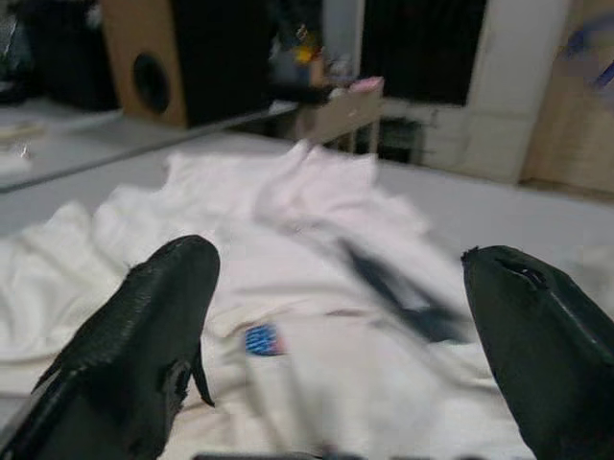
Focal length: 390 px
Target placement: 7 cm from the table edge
- Estimate depth: the spot at pixel column 258, row 420. I need it in millimeters. Roughly is fine. Return JSON.
- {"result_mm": 184}
- 400mm — is the spot at pixel column 192, row 86 closer than that to the camera? Return JSON.
- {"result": false}
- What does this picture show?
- A gripper is held over pale, rumpled fabric spread on a light grey surface, with a wooden-sided box and other blurry furnishings in the background.
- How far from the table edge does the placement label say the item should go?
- 7 cm
- Does the point at column 317, row 287 lie beyond 140mm of the camera? Return JSON.
- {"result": true}
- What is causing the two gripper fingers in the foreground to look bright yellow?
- They're black, not yellow.
- Quick one: depth of the spot at pixel column 115, row 62 in millimeters? Roughly is fine. Return JSON.
- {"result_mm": 837}
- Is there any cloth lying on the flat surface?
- Yes, there is cloth lying on it.
